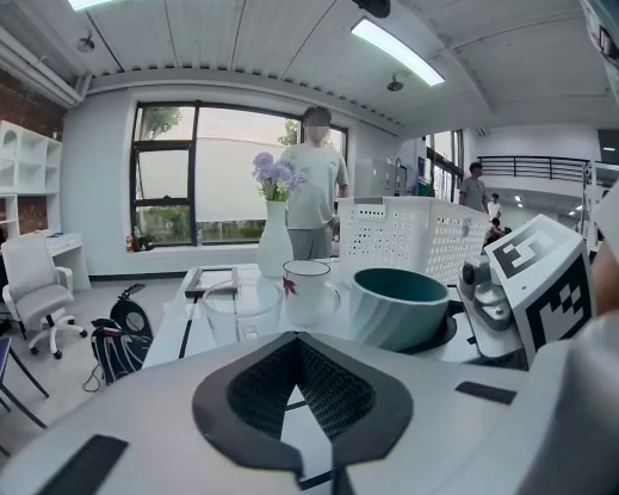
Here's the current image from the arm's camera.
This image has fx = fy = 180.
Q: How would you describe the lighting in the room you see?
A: Bright, with daylight and ceiling lights
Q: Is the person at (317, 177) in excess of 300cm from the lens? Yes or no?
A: no
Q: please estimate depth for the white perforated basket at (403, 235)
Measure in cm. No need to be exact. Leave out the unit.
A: 28
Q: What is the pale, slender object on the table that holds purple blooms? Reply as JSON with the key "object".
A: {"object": "vase"}
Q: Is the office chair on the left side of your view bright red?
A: No, the office chair on the left is white or light grey.
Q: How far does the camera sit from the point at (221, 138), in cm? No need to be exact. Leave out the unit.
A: 227
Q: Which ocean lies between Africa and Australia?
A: The Indian Ocean lies between Africa and Australia.
